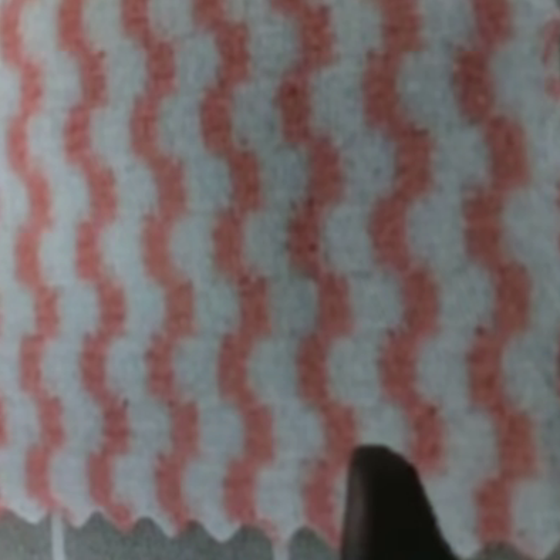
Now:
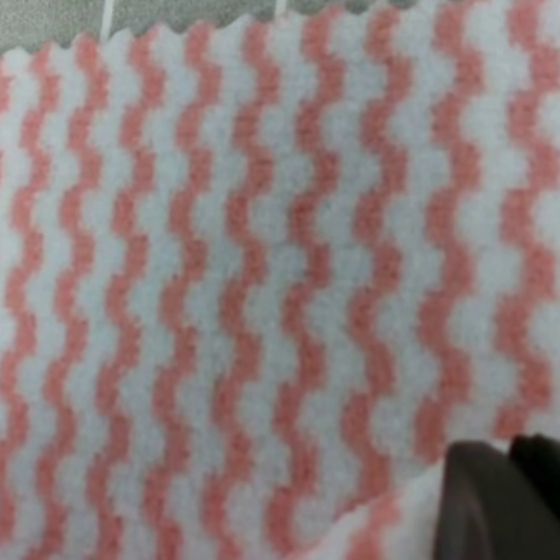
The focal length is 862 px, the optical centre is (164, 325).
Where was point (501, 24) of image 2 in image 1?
out of view
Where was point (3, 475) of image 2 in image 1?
out of view
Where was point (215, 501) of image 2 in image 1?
[9, 29]
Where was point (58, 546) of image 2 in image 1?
out of view
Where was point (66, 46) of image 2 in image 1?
out of view
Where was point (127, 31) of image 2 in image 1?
out of view
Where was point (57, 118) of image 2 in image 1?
out of view
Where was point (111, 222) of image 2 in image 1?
out of view
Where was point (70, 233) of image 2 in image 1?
out of view
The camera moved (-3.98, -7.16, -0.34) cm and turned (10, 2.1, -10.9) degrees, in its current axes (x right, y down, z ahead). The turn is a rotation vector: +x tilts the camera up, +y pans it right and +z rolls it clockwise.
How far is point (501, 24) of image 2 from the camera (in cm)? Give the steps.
In image 1: out of view, so can't triangulate
Estimated depth ≈ 18.3 cm
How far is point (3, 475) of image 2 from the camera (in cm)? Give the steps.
In image 1: out of view, so can't triangulate
Estimated depth ≈ 20.8 cm
